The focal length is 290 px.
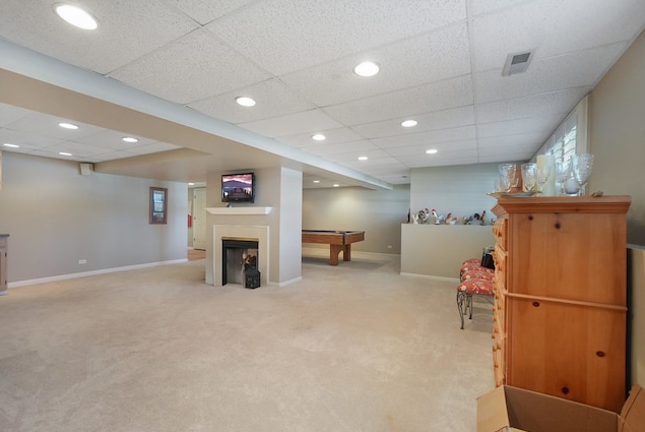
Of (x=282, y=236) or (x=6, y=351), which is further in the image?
(x=282, y=236)

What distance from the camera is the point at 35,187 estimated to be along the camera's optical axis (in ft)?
17.0

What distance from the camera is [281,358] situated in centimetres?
251

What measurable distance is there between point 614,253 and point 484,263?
3.24m

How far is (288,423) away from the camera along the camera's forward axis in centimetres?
172

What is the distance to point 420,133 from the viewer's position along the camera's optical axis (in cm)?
358

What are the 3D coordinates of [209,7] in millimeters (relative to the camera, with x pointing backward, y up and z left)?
(-1411, 1026, 555)

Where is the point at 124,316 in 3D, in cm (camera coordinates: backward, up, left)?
(-351, -123, 243)

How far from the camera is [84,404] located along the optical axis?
1.88 meters

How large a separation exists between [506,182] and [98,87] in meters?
2.89

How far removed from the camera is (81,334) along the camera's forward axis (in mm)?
2950

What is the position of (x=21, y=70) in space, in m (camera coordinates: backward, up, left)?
(-1.76, 0.89, 1.85)

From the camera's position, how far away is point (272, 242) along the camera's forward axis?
16.8 feet

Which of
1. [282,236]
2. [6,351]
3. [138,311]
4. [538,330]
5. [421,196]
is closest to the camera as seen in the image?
[538,330]

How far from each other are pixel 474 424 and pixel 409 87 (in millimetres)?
2368

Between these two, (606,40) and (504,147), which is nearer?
(606,40)

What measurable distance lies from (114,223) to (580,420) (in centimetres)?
775

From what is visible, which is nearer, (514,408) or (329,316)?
(514,408)

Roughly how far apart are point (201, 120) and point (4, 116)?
216cm

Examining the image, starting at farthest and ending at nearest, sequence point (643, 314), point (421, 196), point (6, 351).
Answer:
point (421, 196) → point (6, 351) → point (643, 314)

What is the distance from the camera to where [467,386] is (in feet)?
7.00

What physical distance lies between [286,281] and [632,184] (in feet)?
14.9

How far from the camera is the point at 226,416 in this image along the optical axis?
1.77 metres
